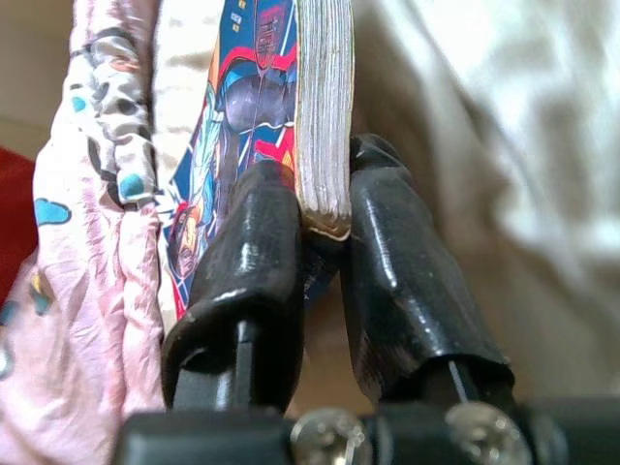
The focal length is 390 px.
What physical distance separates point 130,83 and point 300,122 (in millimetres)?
387

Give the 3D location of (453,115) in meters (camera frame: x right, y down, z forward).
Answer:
(0.038, -0.029, 0.099)

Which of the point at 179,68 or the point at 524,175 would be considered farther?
the point at 179,68

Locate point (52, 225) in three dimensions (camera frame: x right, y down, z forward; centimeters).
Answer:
(-25.1, -0.4, 38.3)

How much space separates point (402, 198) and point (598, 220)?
0.044 metres

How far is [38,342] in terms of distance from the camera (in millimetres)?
392

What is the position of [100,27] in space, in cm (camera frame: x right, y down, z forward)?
(-21.9, -21.6, 41.2)

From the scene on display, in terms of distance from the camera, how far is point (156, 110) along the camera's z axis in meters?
0.367

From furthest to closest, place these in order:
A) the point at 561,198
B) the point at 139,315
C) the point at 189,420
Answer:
the point at 139,315, the point at 561,198, the point at 189,420

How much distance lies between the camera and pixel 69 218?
379mm

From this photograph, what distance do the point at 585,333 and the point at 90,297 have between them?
1.160 ft

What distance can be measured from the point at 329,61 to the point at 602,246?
0.235 feet

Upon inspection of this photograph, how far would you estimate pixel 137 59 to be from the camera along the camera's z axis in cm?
41.3

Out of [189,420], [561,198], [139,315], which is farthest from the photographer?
[139,315]

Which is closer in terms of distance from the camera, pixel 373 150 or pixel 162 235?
pixel 373 150

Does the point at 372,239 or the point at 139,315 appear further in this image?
the point at 139,315

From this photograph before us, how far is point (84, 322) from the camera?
12.92 inches

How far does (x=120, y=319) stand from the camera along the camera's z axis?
0.314 metres

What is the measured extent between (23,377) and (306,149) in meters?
0.457

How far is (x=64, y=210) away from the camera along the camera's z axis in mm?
385

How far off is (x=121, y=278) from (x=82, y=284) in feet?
0.133

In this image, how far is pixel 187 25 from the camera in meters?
0.319

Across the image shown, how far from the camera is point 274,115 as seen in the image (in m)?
0.111
